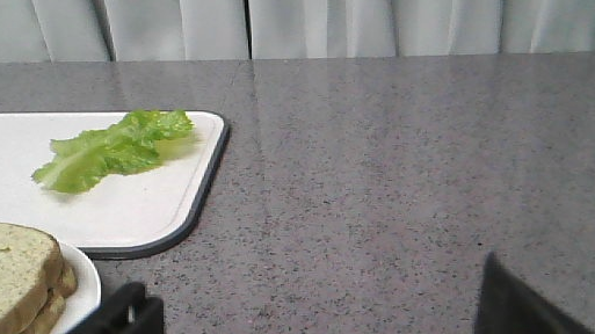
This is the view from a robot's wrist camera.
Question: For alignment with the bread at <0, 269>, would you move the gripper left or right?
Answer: Left, no doubt.

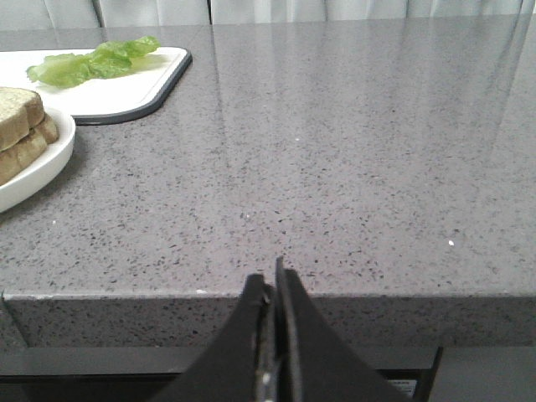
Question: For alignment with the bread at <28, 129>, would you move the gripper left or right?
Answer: Left, no doubt.

